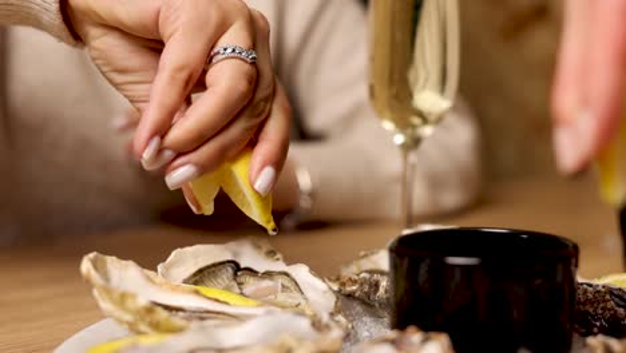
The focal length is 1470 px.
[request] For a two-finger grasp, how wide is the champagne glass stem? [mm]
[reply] Approx. 7 millimeters.
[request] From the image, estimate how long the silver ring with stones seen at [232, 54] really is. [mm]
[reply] Approx. 20 millimeters.
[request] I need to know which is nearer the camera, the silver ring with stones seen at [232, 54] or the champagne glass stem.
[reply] The silver ring with stones.
